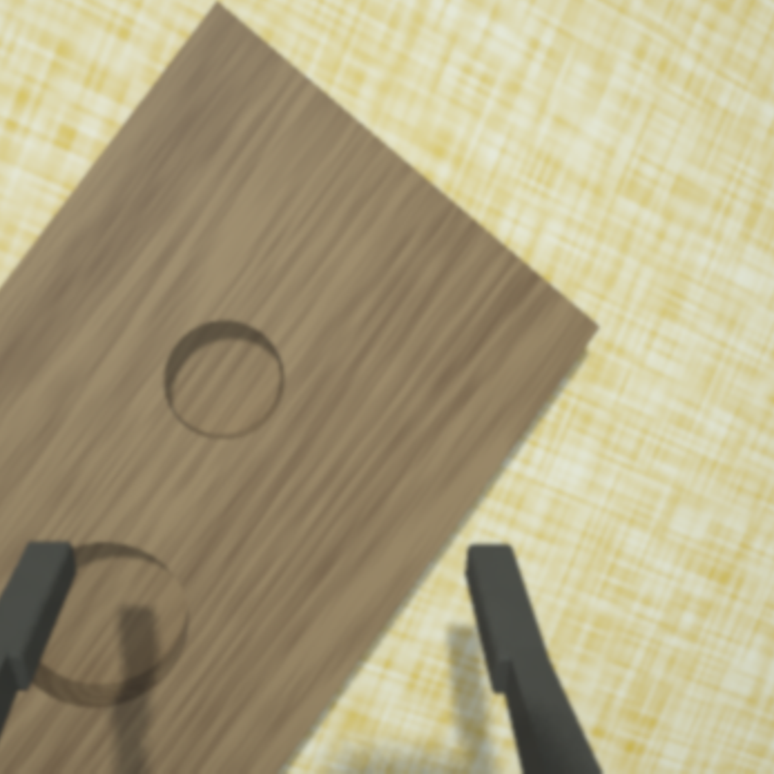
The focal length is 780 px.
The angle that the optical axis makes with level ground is 72°.
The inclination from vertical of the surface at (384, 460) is 90°.
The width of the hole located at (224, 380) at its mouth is 1.2in.
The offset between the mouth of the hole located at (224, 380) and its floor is 0.3in.
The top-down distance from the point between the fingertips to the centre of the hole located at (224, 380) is 1.2in.
